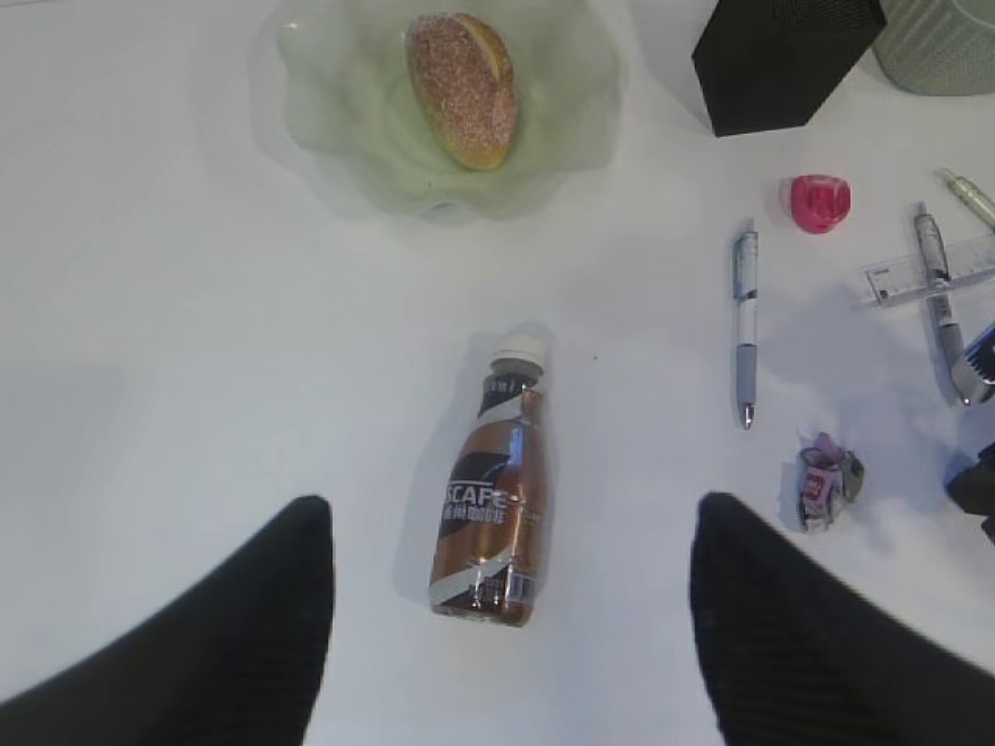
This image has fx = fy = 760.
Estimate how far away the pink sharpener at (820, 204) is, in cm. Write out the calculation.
Real size ≈ 4.0 cm
Endpoints: (820, 174), (820, 232)
Apparent size = 232 - 174 = 58 px
Depth = focal length × real size / apparent size = 760 × 4.0 / 58 = 52.4 cm
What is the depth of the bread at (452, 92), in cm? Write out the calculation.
Real size ≈ 6.5 cm
Endpoints: (415, 96), (514, 86)
Apparent size = √((514 - 415)² + (96 - 86)²) = 100 px
Depth = focal length × real size / apparent size = 760 × 6.5 / 100 = 49.4 cm
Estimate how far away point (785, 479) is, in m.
0.488
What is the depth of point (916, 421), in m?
0.508
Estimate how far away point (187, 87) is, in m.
0.530
